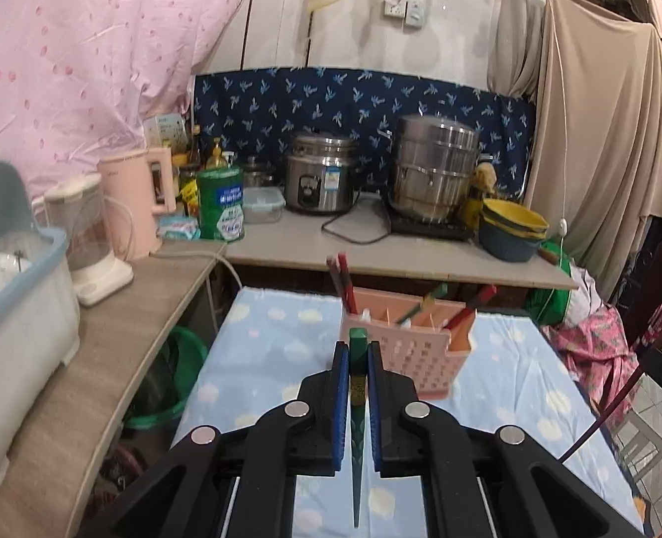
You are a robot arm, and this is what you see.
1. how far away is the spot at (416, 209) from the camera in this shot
909 mm from the camera.
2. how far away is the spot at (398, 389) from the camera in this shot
88 mm from the camera.
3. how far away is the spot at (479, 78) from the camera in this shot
1064 mm from the camera.
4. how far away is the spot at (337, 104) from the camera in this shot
1068 mm from the camera.
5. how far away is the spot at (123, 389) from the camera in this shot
325 mm from the camera.
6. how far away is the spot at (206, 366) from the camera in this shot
445 mm from the camera.
